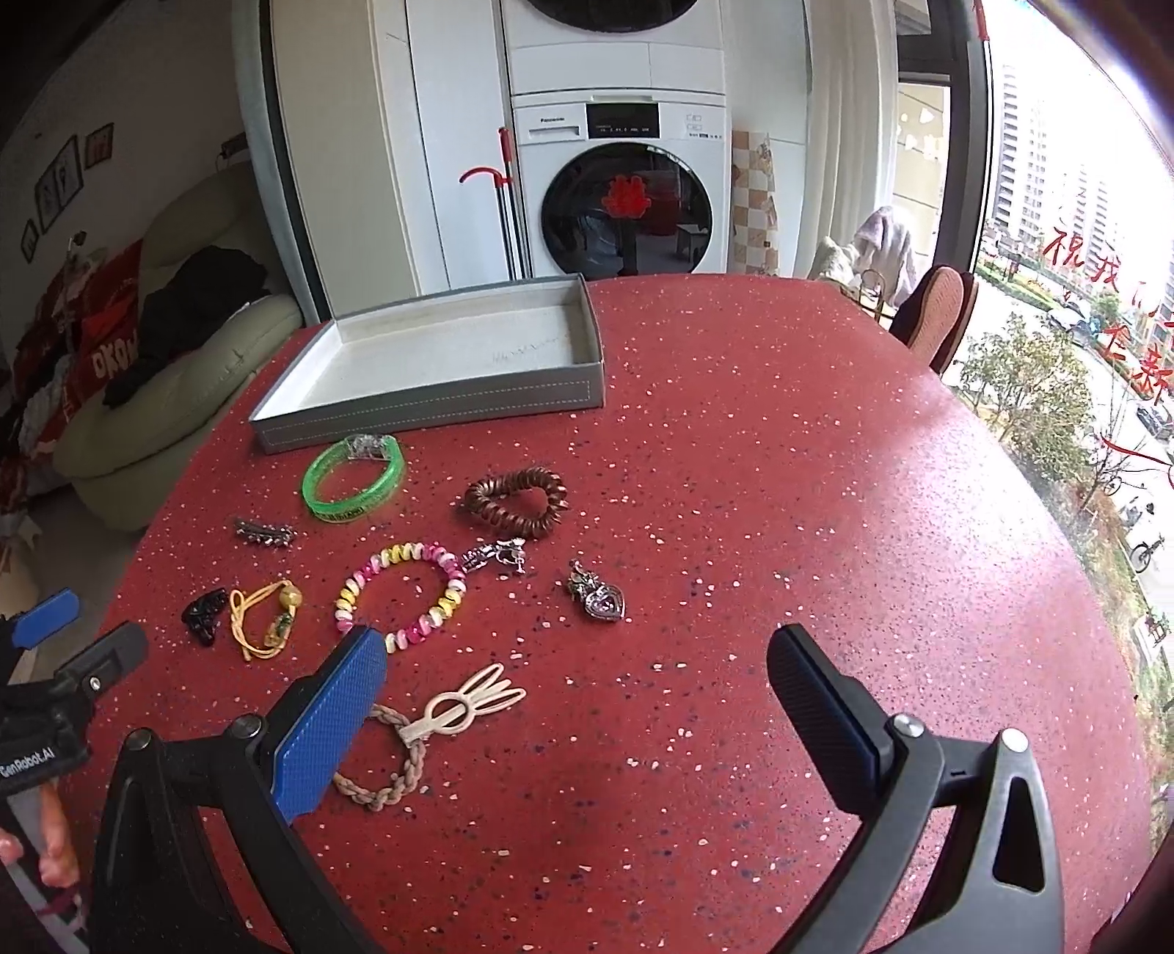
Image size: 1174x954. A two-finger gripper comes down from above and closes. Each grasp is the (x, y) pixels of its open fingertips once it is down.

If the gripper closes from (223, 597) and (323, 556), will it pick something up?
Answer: No

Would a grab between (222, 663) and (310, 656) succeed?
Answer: No

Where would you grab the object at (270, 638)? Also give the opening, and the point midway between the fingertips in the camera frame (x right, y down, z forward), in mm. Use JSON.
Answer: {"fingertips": [[227, 628], [313, 613]], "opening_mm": 67, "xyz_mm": [-172, 67, 203]}

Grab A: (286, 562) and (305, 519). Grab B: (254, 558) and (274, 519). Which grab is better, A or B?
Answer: B

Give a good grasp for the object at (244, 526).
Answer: [[253, 559], [274, 518]]

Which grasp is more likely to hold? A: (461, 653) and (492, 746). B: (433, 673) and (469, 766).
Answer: B

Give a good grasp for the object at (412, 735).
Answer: [[401, 715], [455, 787]]

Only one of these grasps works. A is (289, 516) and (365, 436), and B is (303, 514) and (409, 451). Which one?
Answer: B

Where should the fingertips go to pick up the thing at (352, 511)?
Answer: [[300, 514], [412, 448]]

